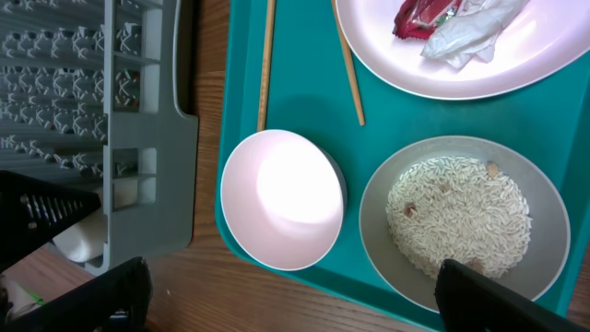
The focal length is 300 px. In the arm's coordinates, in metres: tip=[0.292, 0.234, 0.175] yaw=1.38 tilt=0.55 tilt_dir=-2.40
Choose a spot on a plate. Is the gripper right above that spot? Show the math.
Plate: pixel (544, 41)
Where the gripper would land: (380, 192)
Gap right in the picture ≈ 0.095 m
Gap up in the picture ≈ 0.105 m
Picture right, in the arm's axes = (cos(yaw), sin(yaw)) = (cos(1.38), sin(1.38)) = (0.190, 0.982)
Picture up, in the arm's axes = (-sin(yaw), cos(yaw)) = (-0.982, 0.190)
Move = gap right × picture right + gap up × picture up = 0.095 × (0.190, 0.982) + 0.105 × (-0.982, 0.190) = (-0.085, 0.113) m
New position = tip + move = (0.292, 0.234) + (-0.085, 0.113) = (0.207, 0.347) m
Length of the move = √((-0.085)² + 0.113²) = 0.141 m
Lined up (within 0.02 m)? 0.141 ≥ 0.02, so no
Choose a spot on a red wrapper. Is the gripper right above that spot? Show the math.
Red wrapper: pixel (422, 15)
Where the gripper would land: (380, 192)
Gap right in the picture ≈ 0.023 m
Gap up in the picture ≈ 0.131 m
Picture right, in the arm's axes = (cos(yaw), sin(yaw)) = (cos(1.38), sin(1.38)) = (0.190, 0.982)
Picture up, in the arm's axes = (-sin(yaw), cos(yaw)) = (-0.982, 0.190)
Move = gap right × picture right + gap up × picture up = 0.023 × (0.190, 0.982) + 0.131 × (-0.982, 0.190) = (-0.124, 0.047) m
New position = tip + move = (0.292, 0.234) + (-0.124, 0.047) = (0.168, 0.281) m
Length of the move = √((-0.124)² + 0.047²) = 0.133 m
Lined up (within 0.02 m)? 0.133 ≥ 0.02, so no
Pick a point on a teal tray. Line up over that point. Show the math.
Teal tray: pixel (533, 119)
Where the gripper would land: (380, 192)
Gap right in the picture ≈ 0.096 m
Gap up in the picture ≈ 0.055 m
Picture right, in the arm's axes = (cos(yaw), sin(yaw)) = (cos(1.38), sin(1.38)) = (0.190, 0.982)
Picture up, in the arm's axes = (-sin(yaw), cos(yaw)) = (-0.982, 0.190)
Move = gap right × picture right + gap up × picture up = 0.096 × (0.190, 0.982) + 0.055 × (-0.982, 0.190) = (-0.036, 0.105) m
New position = tip + move = (0.292, 0.234) + (-0.036, 0.105) = (0.256, 0.339) m
Length of the move = √((-0.036)² + 0.105²) = 0.111 m
Lined up already (within 0.02 m)? 0.111 ≥ 0.02, so no
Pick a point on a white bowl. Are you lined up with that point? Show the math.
White bowl: pixel (283, 188)
Where the gripper would land: (380, 192)
Gap right in the picture ≈ -0.096 m
Gap up in the picture ≈ -0.009 m
Picture right, in the arm's axes = (cos(yaw), sin(yaw)) = (cos(1.38), sin(1.38)) = (0.190, 0.982)
Picture up, in the arm's axes = (-sin(yaw), cos(yaw)) = (-0.982, 0.190)
Move = gap right × picture right + gap up × picture up = -0.096 × (0.190, 0.982) + (-0.009) × (-0.982, 0.190) = (-0.009, -0.096) m
New position = tip + move = (0.292, 0.234) + (-0.009, -0.096) = (0.283, 0.138) m
Length of the move = √((-0.009)² + (-0.096)²) = 0.096 m
Lined up (within 0.02 m)? 0.096 ≥ 0.02, so no
